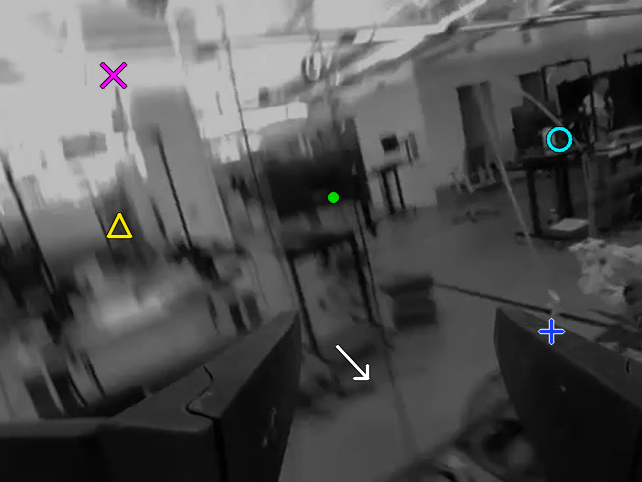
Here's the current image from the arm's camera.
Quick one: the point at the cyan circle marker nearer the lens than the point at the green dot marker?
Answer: No.
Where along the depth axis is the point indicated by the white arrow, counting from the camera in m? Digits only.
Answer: 2.75
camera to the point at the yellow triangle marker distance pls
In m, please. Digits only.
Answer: 3.16
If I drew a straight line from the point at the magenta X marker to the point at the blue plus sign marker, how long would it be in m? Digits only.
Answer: 3.59
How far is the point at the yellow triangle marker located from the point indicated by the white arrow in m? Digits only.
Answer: 2.02
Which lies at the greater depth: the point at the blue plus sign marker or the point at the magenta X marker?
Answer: point at the magenta X marker
